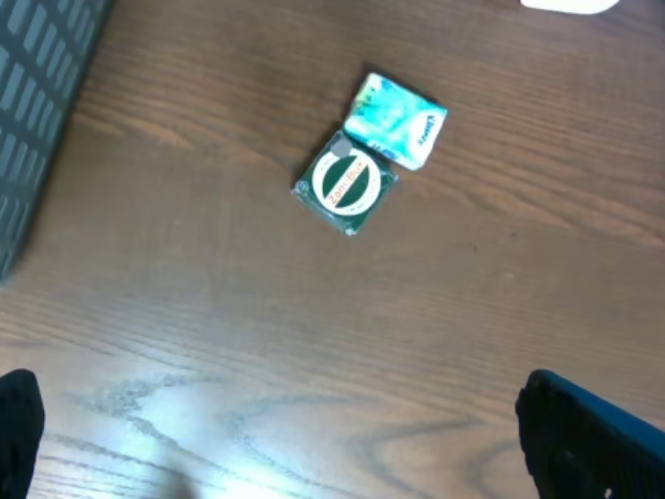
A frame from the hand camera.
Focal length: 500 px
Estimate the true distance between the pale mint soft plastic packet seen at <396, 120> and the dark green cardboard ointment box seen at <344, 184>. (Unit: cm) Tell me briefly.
roughly 6.7 centimeters
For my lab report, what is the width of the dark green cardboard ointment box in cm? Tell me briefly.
About 6.2 centimeters across.
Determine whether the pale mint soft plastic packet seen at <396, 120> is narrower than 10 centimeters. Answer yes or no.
yes
